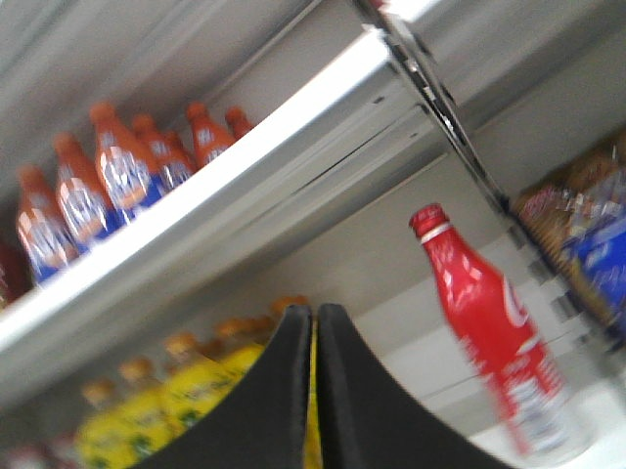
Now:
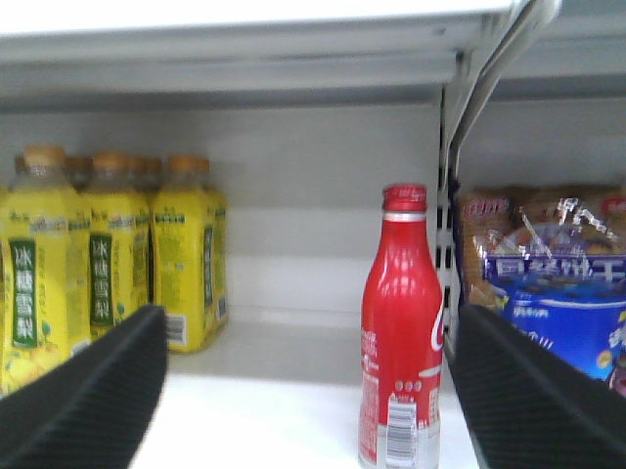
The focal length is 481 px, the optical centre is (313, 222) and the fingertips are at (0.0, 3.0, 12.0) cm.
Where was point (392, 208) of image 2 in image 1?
[422, 232]
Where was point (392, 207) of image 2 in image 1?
[421, 231]
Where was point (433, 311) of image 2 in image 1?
[496, 289]
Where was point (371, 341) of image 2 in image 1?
[468, 343]
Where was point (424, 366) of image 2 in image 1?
[518, 343]
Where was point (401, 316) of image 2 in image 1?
[474, 308]
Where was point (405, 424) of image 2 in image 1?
[532, 403]
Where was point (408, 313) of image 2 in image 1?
[477, 303]
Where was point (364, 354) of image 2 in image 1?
[472, 362]
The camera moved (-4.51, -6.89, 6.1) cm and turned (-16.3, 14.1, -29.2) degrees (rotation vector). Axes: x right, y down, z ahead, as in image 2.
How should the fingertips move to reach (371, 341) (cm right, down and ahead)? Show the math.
In image 1: (468, 343)
Lens distortion: small
Without the rotation = (468, 343) rotated by (16.3, -14.1, 29.2) degrees = (306, 234)
Disparity in y = 234 - 341 = -107 px
Pixels from centre = 234 - 222 = 12 px
Depth = (focal length * move down - pixels from centre * move ahead) / disparity = (481 * (-6.89) - 12 * 6.1) / (-107) = (-3314.09 - 73.2) / (-107) = -3387.29 / (-107) = 31.7 cm
Right of the camera = (x - centre x) * depth / focal length = (371 - 313) * 31.7 / 481 = 3.8 cm
Down from the camera = (y - centre y) * depth / focal length = (341 - 222) * 31.7 / 481 = 7.8 cm
From the fingertips = (right, down, depth) - fingertips = (3.8, 7.8, 31.7) - (0.0, 3.0, 12.0) = (3.8, 4.8, 19.7) cm
Would the fingertips close on that exact spot? no
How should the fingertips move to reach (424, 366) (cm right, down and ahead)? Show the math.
In image 1: (518, 343)
Lens distortion: small
Without the rotation = (518, 343) rotated by (16.3, -14.1, 29.2) degrees = (344, 253)
Disparity in y = 253 - 366 = -113 px
Pixels from centre = 253 - 222 = 31 px
Depth = (focal length * move down - pixels from centre * move ahead) / disparity = (481 * (-6.89) - 31 * 6.1) / (-113) = (-3314.09 - 189.1) / (-113) = -3503.19 / (-113) = 31.0 cm
Right of the camera = (x - centre x) * depth / focal length = (424 - 313) * 31.0 / 481 = 7.2 cm
Down from the camera = (y - centre y) * depth / focal length = (366 - 222) * 31.0 / 481 = 9.3 cm
From the fingertips = (right, down, depth) - fingertips = (7.2, 9.3, 31.0) - (0.0, 3.0, 12.0) = (7.2, 6.3, 19.0) cm
Would the fingertips close on that exact spot? no
